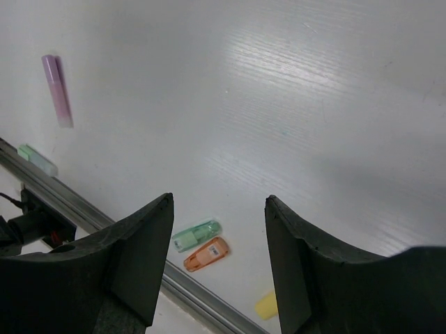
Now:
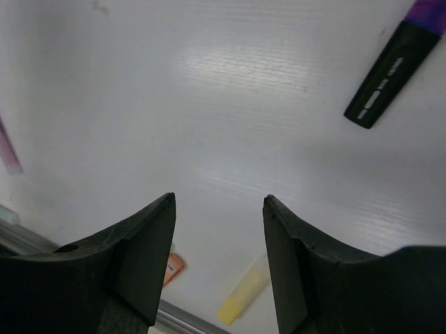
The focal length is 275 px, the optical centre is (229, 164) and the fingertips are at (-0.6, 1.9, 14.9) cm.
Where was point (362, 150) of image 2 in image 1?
out of view
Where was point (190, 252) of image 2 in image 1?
[235, 238]
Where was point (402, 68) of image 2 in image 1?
out of view
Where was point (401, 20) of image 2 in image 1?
out of view
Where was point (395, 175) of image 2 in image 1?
out of view
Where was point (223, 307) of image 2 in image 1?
[262, 302]
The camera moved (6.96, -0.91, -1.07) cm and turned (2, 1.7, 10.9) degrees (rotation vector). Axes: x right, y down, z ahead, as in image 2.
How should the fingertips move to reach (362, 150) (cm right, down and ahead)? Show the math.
Match in image 1: out of view, so can't triangulate
Depth ≈ 22.7 cm
Right of the camera = (x - centre x) · depth / focal length = (362 - 229) · 22.7 / 275 = 11.0 cm
Down from the camera = (y - centre y) · depth / focal length = (150 - 164) · 22.7 / 275 = -1.2 cm
Offset = (right, down, depth) - fingertips = (11.0, -1.2, 22.7) - (-0.6, 1.9, 14.9) = (11.6, -3.1, 7.8) cm
If I closed now, would that point be between the fingertips? no
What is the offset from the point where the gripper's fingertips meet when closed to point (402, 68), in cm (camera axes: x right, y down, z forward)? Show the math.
Match in image 1: out of view, so can't triangulate
Depth ≈ 18.7 cm
Right of the camera ≈ 12.0 cm
Down from the camera ≈ -6.7 cm
Offset = (right, down, depth) - fingertips = (12.0, -6.7, 18.7) - (-0.6, 1.9, 14.9) = (12.6, -8.6, 3.8) cm
If I closed now, would that point be between the fingertips? no
